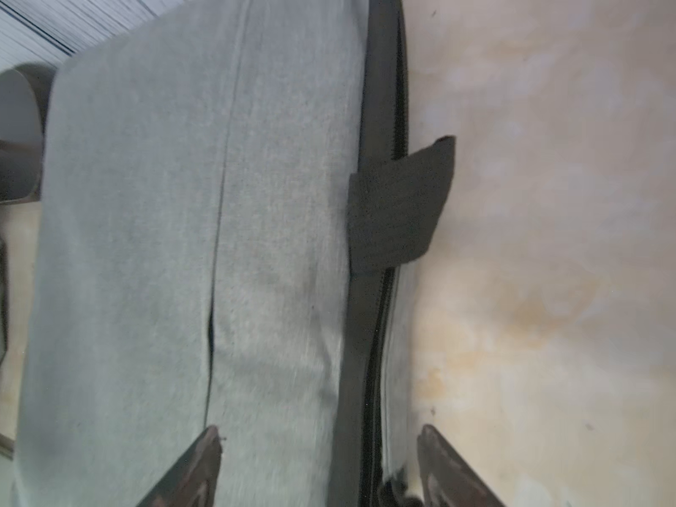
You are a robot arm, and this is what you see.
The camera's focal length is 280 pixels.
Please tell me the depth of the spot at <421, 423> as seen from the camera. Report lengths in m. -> 0.137 m
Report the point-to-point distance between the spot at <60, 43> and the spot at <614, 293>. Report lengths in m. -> 0.424 m
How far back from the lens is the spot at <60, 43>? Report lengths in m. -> 0.246 m
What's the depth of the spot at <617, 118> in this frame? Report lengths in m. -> 0.118 m
